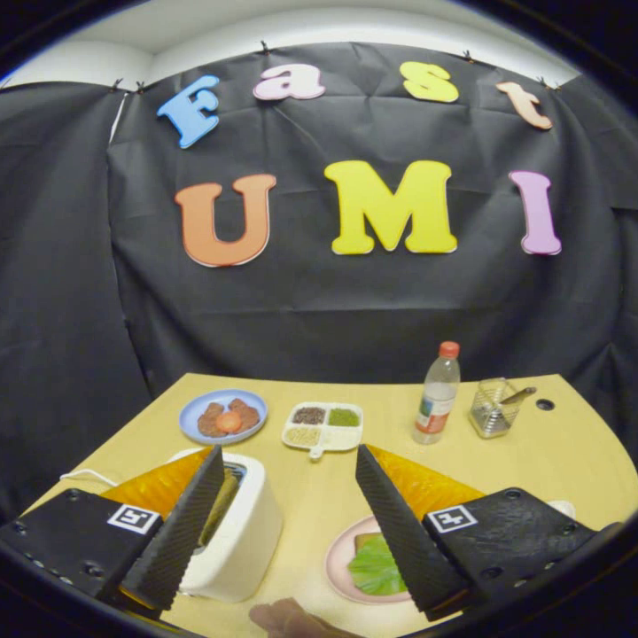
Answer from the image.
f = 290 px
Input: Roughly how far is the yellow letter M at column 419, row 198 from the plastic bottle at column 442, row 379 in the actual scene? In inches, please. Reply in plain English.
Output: About 22.9 inches apart.
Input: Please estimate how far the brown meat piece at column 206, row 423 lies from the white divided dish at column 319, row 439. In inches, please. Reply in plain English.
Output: Roughly 9.7 inches in a straight line.
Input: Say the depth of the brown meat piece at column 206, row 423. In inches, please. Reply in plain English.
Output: About 22.4 inches.
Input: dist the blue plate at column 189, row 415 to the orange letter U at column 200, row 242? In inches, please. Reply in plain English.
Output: Around 22.4 inches, point to point.
